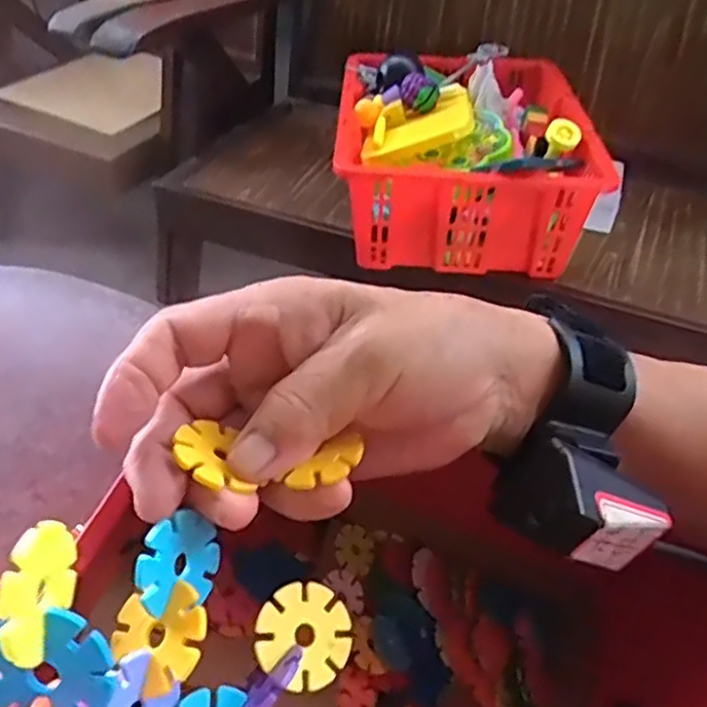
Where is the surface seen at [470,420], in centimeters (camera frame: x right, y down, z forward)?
(4.0, 2.3, 23.4)

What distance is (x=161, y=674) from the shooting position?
0.190 m

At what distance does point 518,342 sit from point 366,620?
0.223 m

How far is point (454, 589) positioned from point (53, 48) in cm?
139.1

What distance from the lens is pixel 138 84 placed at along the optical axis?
1385 mm

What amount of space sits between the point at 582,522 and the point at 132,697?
142 millimetres

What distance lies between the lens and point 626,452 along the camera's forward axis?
0.272 metres

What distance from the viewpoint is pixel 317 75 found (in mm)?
1264

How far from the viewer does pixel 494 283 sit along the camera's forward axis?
2.957 feet

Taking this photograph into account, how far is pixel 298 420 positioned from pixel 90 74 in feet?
4.589

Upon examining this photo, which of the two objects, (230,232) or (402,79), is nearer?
(402,79)

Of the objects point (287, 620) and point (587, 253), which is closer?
point (287, 620)

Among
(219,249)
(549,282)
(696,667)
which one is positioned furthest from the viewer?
(219,249)

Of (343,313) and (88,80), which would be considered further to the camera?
(88,80)

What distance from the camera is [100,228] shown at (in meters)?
1.297

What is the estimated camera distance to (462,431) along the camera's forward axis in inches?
9.29

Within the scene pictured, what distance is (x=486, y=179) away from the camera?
811 mm

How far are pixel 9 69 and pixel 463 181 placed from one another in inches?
41.74

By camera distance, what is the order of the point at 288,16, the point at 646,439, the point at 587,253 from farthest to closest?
the point at 288,16, the point at 587,253, the point at 646,439

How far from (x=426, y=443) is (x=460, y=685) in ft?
0.733

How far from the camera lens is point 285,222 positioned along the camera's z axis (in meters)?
0.999

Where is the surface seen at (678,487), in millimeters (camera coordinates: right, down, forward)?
(134, 55, 280)

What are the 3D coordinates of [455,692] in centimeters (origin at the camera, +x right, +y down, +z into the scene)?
(5.8, 19.2, 38.6)
